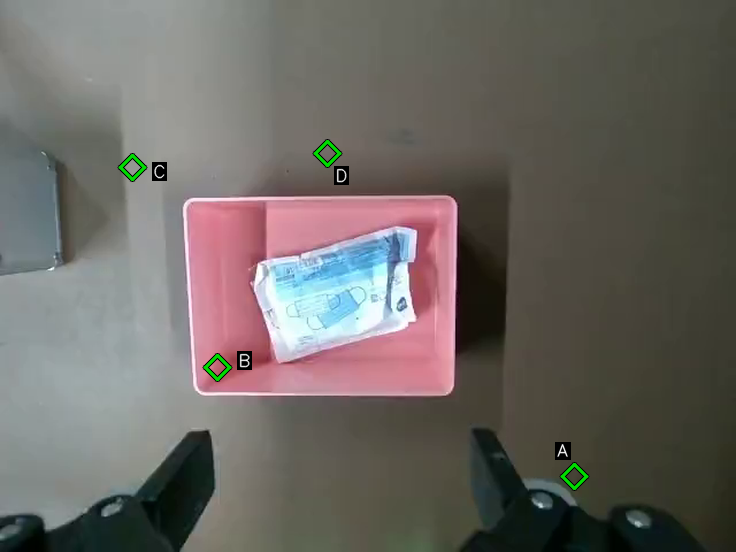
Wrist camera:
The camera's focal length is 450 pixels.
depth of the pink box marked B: 604 millimetres
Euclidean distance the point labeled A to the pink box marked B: 542 millimetres
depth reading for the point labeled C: 618 millimetres
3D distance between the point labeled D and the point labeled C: 273 millimetres
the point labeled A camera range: 656 millimetres
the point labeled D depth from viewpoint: 609 millimetres
